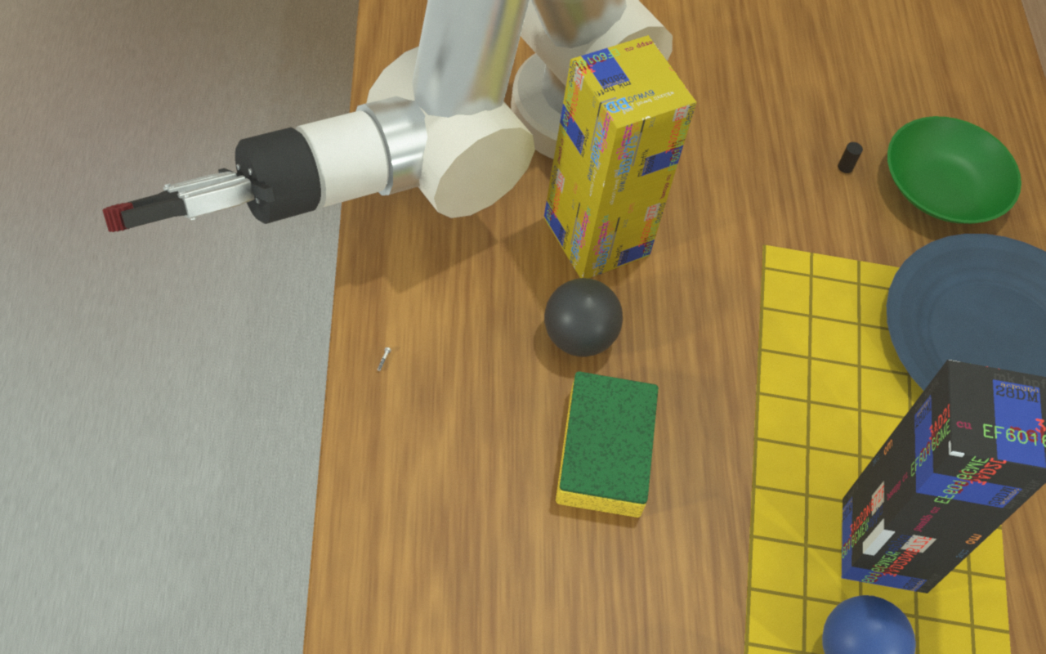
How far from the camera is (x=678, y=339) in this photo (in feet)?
3.55

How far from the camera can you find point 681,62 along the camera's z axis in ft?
4.12

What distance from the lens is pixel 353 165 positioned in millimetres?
966

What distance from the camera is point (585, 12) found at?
3.339 feet

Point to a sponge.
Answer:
(608, 445)

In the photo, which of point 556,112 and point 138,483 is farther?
point 138,483

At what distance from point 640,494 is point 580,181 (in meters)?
0.26

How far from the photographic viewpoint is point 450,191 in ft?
3.29

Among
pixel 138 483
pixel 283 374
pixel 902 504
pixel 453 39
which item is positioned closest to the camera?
pixel 902 504

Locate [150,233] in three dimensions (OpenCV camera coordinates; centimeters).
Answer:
(-61.0, -15.3, 201.8)

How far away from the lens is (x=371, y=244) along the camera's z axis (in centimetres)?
110.5

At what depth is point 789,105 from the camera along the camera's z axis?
1239 mm

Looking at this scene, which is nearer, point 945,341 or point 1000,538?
point 1000,538

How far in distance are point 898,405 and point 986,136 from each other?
1.039 ft

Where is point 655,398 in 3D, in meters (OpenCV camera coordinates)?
(0.109, 0.059, 1.010)

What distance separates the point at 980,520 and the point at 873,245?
0.37 meters

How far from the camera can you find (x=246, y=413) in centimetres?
186.2

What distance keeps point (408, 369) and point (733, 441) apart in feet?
0.92

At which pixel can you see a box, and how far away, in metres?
(616, 154), 0.959 metres
